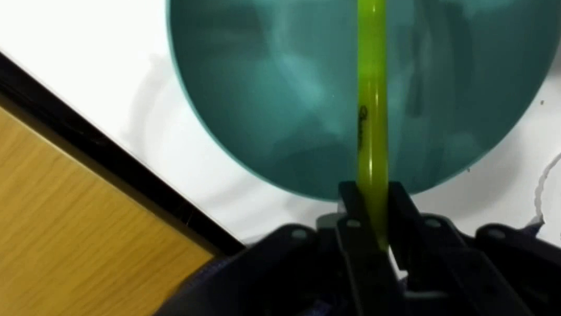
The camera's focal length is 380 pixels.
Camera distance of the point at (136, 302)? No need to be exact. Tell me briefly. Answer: Seen from the camera, the point at (136, 302) lies at a depth of 34 cm.
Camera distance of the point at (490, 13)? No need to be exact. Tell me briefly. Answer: Seen from the camera, the point at (490, 13) lies at a depth of 19 cm.
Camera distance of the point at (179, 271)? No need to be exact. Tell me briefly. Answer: Seen from the camera, the point at (179, 271) lies at a depth of 32 cm.
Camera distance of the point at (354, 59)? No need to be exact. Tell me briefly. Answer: Seen from the camera, the point at (354, 59) lies at a depth of 23 cm.
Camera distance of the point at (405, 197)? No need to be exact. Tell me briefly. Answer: Seen from the camera, the point at (405, 197) lies at a depth of 15 cm.
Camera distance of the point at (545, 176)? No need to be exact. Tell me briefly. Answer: Seen from the camera, the point at (545, 176) lies at a depth of 26 cm.
